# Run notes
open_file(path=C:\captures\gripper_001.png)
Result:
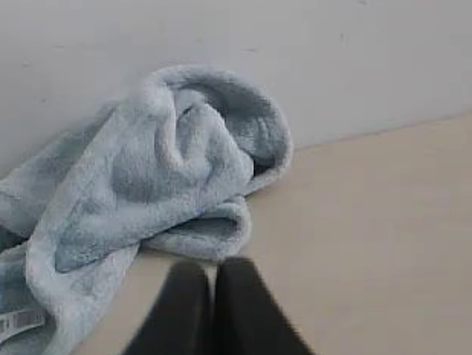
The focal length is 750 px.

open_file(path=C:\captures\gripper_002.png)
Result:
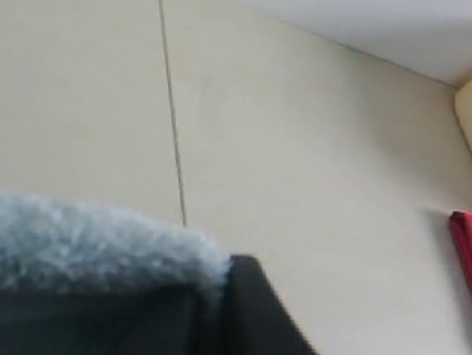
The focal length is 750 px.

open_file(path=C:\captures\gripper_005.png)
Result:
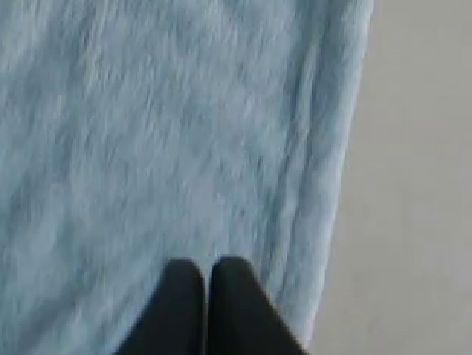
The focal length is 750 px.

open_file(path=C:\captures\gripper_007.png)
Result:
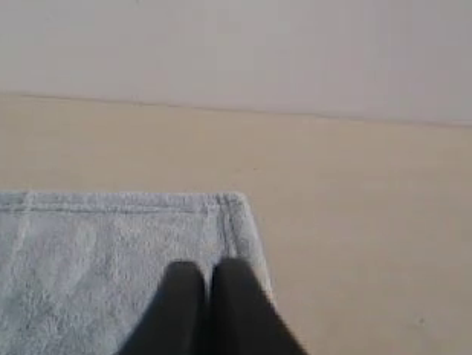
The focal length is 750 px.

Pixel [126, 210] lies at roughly 53.0 centimetres from the camera.
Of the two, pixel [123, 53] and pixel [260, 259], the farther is pixel [123, 53].
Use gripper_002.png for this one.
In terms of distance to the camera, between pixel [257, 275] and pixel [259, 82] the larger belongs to pixel [259, 82].
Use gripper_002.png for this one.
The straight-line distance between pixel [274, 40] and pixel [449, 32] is 25.7 centimetres.
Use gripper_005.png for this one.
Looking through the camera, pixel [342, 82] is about 27.5 centimetres away.
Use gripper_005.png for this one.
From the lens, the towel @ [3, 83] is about 22.7 centimetres away.
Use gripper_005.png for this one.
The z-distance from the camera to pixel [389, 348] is 28.0 centimetres.
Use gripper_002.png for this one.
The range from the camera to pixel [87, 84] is 66.9 centimetres.
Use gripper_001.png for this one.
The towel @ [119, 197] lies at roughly 61.4 centimetres from the camera.
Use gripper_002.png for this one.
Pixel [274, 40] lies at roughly 87.9 centimetres from the camera.
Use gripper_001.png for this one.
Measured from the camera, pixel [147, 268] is 60.0 centimetres away.
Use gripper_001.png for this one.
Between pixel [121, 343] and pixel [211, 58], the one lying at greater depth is pixel [211, 58].
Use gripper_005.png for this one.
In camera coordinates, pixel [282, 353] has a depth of 9.0 centimetres.
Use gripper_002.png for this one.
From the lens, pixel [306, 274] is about 72.3 centimetres away.
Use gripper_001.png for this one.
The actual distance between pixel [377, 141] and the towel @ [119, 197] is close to 23.9 centimetres.
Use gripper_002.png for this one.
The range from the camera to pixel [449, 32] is 98.2 centimetres.
